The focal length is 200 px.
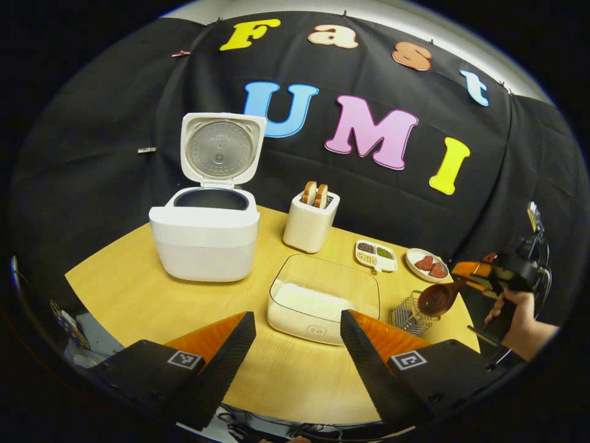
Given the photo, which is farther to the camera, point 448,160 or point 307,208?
point 448,160

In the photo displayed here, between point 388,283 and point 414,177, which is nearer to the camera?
point 388,283

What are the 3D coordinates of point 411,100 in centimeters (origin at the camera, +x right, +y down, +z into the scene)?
(46.8, -55.8, 54.2)

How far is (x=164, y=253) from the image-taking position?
1.079ft

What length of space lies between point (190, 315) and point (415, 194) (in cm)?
88.0

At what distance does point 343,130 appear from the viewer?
2.238 feet

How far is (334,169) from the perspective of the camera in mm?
752

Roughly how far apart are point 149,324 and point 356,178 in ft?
2.747

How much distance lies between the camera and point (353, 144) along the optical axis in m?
0.697

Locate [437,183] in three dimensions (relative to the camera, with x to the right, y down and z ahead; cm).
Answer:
(59.7, -18.5, 65.5)

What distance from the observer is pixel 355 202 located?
0.780 meters

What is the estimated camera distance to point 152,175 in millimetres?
832

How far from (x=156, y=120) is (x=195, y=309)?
1016 mm

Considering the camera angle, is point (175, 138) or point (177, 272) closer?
point (177, 272)

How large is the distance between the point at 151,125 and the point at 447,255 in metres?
1.682

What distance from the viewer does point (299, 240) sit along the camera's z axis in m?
0.579

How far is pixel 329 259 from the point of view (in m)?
0.582
